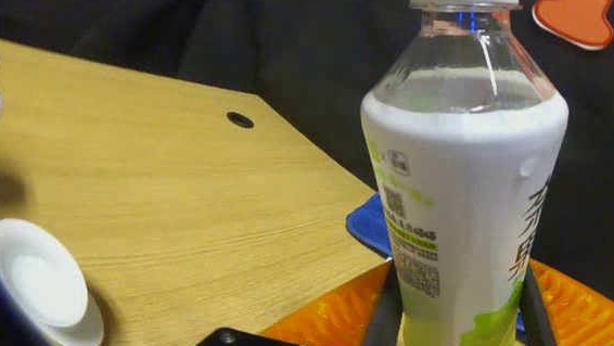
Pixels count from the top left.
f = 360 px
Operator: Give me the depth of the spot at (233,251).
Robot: About 13.8 inches.
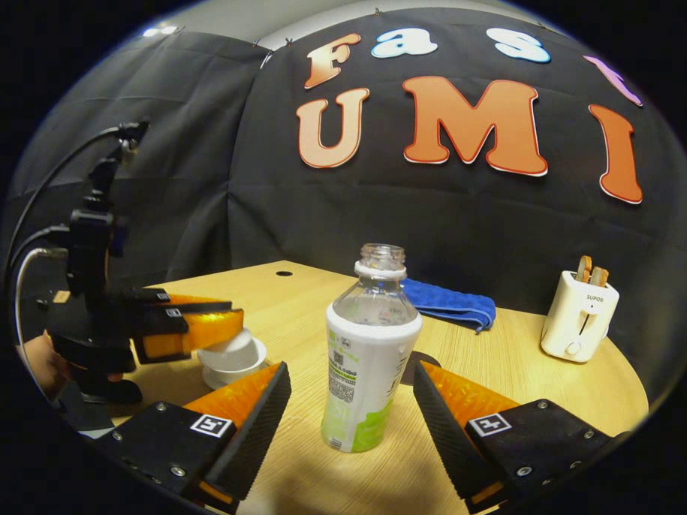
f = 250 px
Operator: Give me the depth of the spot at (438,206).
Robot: About 21.2 inches.
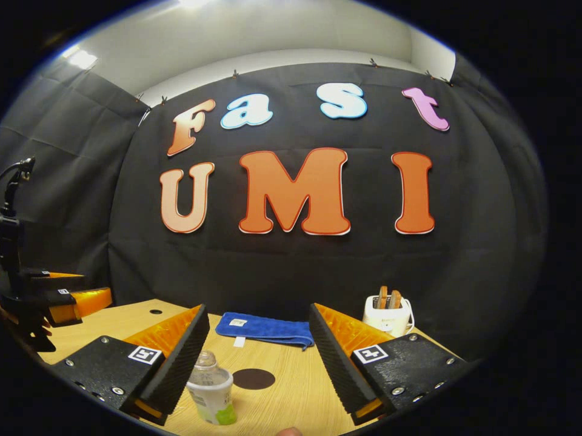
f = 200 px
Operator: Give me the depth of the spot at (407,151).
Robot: About 22.1 inches.
